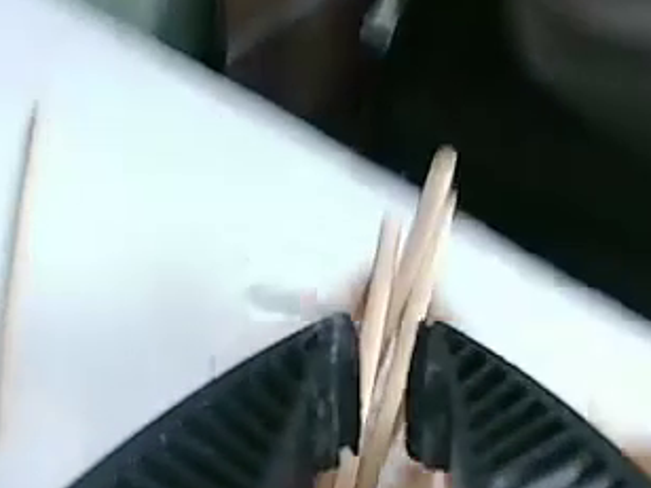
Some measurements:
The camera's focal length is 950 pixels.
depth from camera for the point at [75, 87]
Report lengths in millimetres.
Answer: 517 mm
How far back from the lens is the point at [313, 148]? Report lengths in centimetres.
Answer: 51.9 cm
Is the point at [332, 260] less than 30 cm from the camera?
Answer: no
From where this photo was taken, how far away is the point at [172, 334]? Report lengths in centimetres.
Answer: 42.3 cm
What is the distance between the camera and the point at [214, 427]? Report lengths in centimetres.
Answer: 11.0 cm
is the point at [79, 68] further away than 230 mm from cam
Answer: yes
